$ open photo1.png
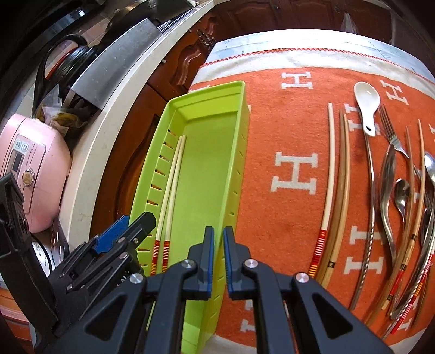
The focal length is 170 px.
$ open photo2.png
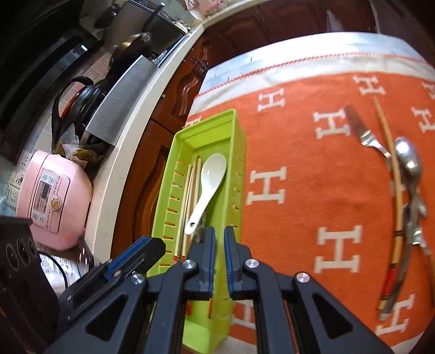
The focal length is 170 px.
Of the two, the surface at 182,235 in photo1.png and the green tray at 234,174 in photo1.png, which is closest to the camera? green tray at 234,174 in photo1.png
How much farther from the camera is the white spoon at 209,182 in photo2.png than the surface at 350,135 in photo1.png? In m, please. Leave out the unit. 0.090
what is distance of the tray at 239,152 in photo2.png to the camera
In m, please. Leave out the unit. 0.201
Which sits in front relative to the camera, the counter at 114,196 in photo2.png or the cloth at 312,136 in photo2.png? cloth
